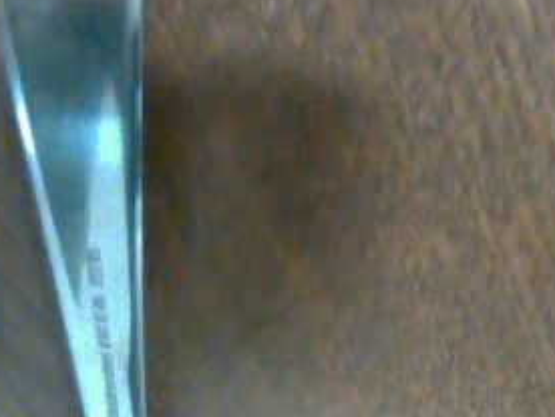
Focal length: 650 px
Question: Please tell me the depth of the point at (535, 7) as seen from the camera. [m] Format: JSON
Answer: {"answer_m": 0.068}

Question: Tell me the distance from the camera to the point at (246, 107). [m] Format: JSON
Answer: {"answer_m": 0.084}

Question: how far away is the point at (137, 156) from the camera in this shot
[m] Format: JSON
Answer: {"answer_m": 0.088}

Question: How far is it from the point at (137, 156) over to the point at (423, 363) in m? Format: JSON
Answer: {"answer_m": 0.048}

